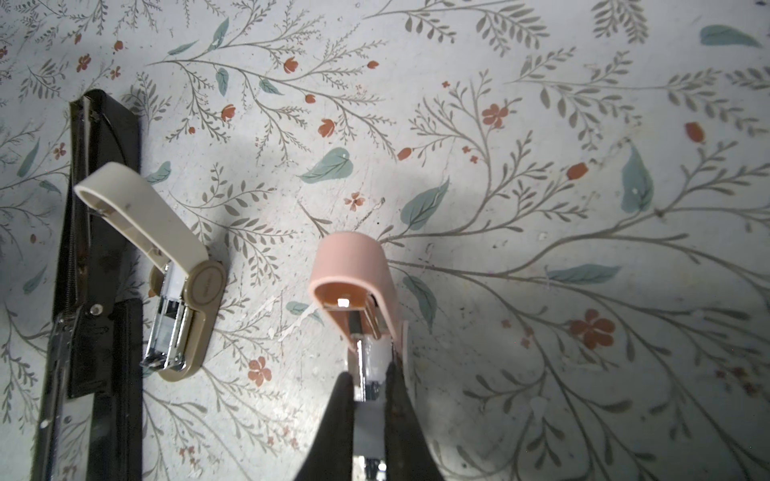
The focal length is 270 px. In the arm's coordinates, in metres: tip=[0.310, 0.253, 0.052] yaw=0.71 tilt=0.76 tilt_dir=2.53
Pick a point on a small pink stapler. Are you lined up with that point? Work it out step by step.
Small pink stapler: pixel (370, 431)
Where the gripper would land if lowered straight down: (377, 377)
Error right in the image ≈ -0.002 m
Error up in the image ≈ -0.017 m
Image right, in the arm's axes = (cos(yaw), sin(yaw)) = (cos(0.71), sin(0.71)) = (0.758, 0.652)
Image up, in the arm's axes = (-sin(yaw), cos(yaw)) = (-0.652, 0.758)
Move = error right × image right + error up × image up = -0.002 × (0.758, 0.652) + (-0.017) × (-0.652, 0.758) = (0.010, -0.014) m
Target = tip + move = (0.310, 0.253) + (0.010, -0.014) = (0.320, 0.239) m
Length of the move = √(0.010² + (-0.014)²) = 0.017 m
Lined up (within 0.02 m)? 0.017 < 0.02, so yes
